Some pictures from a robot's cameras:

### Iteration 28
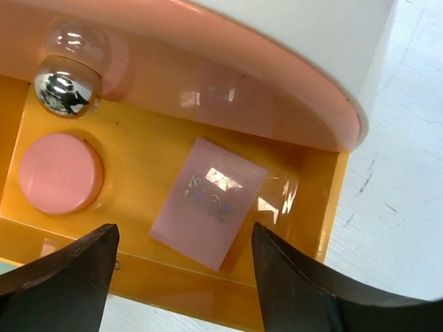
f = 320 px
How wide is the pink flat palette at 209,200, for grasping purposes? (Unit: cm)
5.1 centimeters
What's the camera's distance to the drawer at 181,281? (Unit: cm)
19.0 centimeters

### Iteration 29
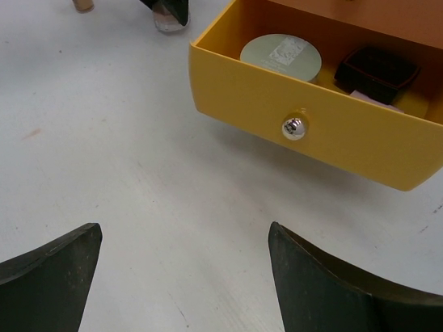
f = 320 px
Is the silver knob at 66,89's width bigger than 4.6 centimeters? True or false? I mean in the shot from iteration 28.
False

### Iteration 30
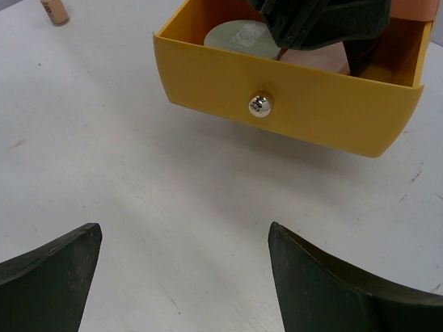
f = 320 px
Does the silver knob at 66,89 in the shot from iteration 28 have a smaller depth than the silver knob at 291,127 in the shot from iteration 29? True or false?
True
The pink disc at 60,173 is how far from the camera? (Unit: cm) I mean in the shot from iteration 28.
20.9 centimeters
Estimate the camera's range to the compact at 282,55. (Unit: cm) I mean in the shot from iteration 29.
29.7 centimeters
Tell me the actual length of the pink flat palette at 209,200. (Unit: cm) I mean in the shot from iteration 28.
7.3 centimeters
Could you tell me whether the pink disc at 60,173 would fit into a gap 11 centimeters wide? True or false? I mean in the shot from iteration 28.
True
